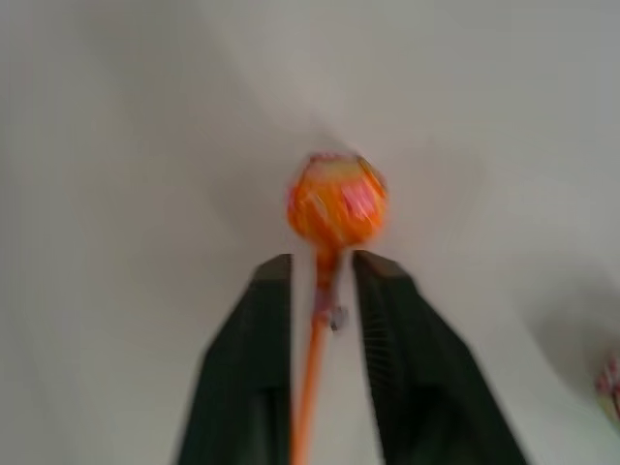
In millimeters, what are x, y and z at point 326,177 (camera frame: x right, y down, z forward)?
(6, -14, 97)

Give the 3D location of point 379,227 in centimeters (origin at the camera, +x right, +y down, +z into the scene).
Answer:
(2.0, -0.1, 10.5)

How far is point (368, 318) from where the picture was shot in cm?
8.1

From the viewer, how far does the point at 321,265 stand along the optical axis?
10.7cm

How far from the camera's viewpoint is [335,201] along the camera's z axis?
3.78 inches

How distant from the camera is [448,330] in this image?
0.227 ft

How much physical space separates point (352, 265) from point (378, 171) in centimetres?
3.4

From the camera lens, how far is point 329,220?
9.7 cm

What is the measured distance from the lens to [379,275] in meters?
0.079

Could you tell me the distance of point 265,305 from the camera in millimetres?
74

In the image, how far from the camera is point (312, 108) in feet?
0.400

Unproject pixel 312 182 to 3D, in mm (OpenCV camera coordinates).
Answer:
(2, -13, 98)

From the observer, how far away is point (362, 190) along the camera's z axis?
96 mm
